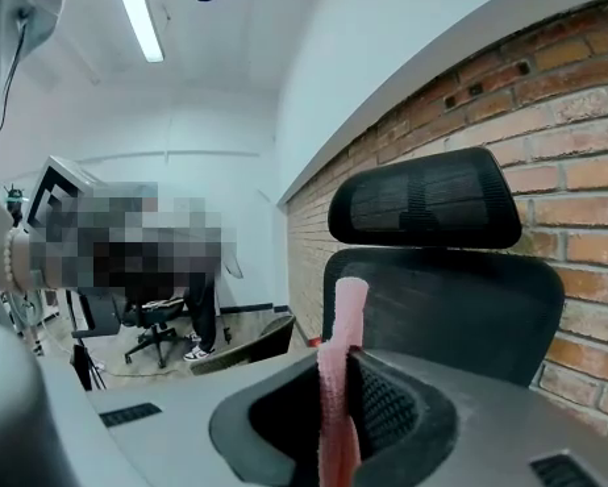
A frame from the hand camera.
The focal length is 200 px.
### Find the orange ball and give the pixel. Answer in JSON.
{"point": null}

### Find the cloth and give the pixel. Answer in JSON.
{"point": [337, 395]}

